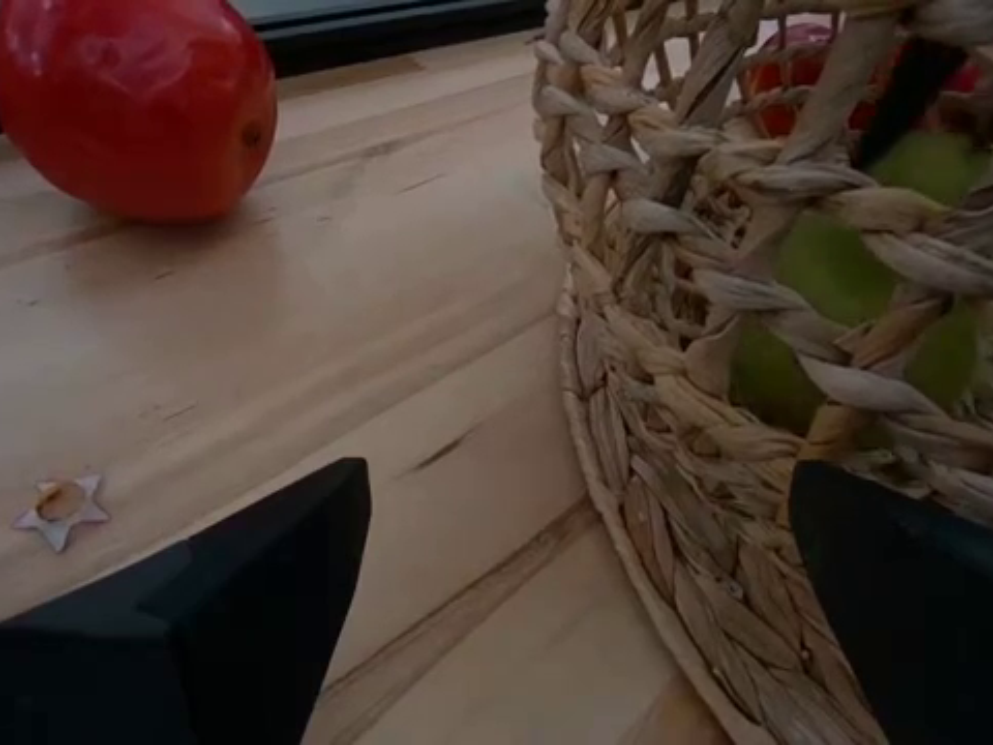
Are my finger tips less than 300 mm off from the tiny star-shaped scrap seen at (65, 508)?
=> Yes
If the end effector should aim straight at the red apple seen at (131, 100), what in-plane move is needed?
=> You'd go 132 mm left and 66 mm up.
